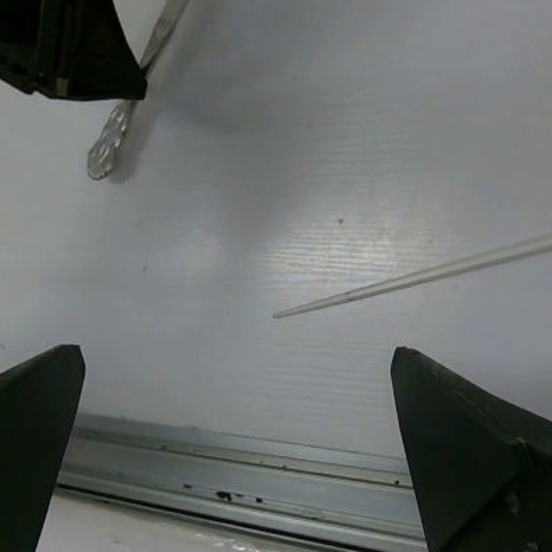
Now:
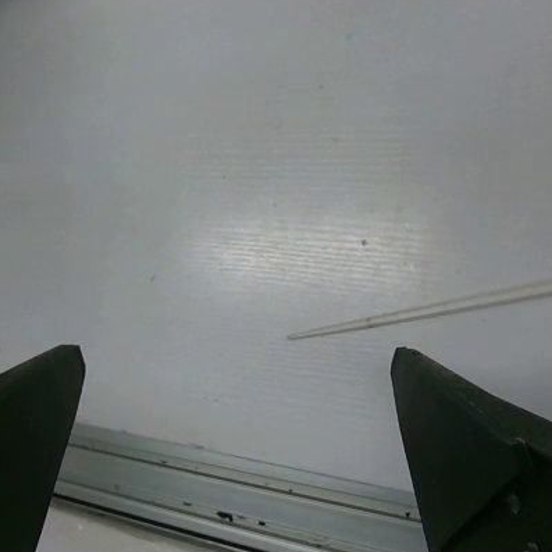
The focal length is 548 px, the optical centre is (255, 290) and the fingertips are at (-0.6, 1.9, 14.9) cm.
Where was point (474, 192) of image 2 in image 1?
[442, 165]
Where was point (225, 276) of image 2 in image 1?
[213, 261]
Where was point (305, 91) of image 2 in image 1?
[278, 81]
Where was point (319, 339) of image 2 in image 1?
[303, 316]
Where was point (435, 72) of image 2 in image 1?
[400, 56]
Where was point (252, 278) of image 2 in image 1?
[238, 262]
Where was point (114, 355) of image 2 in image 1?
[111, 346]
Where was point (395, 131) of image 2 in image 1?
[365, 113]
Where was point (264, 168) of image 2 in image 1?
[245, 157]
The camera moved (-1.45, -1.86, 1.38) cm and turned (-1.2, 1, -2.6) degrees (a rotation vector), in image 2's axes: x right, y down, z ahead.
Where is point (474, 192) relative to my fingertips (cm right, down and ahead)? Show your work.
Same point in image 1: (442, 165)
Lens distortion: small
Without the rotation = (442, 165) rotated by (1.2, -1, 2.6) degrees = (438, 162)
Disparity in x = 438 − 474 = -36 px
Pixels from centre = 438 − 255 = 183 px
Depth = (focal length × move right − pixels from centre × move ahead) ÷ disparity = (548 × (-1.45) − 183 × 1.38) ÷ (-36) = (-794.6 − 252.54) ÷ (-36) = -1047.14 ÷ (-36) = 29.1 cm
Right of the camera ≈ 11.8 cm
Down from the camera ≈ -5.3 cm
Offset = (right, down, depth) − fingertips = (11.8, -5.3, 29.1) − (-0.6, 1.9, 14.9) = (12.4, -7.2, 14.2) cm
Between the fingers? no
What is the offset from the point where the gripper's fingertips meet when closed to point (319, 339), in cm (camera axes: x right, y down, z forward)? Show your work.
Same point in image 1: (303, 316)
Lens distortion: small
Without the rotation = (303, 316) rotated by (1.2, -1, 2.6) degrees = (292, 306)
Disparity in y = 306 − 339 = -33 px
Pixels from centre = 306 − 290 = 16 px
Depth = (focal length × move down − pixels from centre × move ahead) ÷ disparity = (548 × (-1.86) − 16 × 1.38) ÷ (-33) = (-1019.28 − 22.08) ÷ (-33) = -1041.36 ÷ (-33) = 31.6 cm
Right of the camera = (x − centre x) × depth ÷ focal length = (319 − 255) × 31.6 ÷ 548 = 3.7 cm
Down from the camera = (y − centre y) × depth ÷ focal length = (339 − 290) × 31.6 ÷ 548 = 2.8 cm
Offset = (right, down, depth) − fingertips = (3.7, 2.8, 31.6) − (-0.6, 1.9, 14.9) = (4.3, 0.9, 16.7) cm
Between the fingers? no
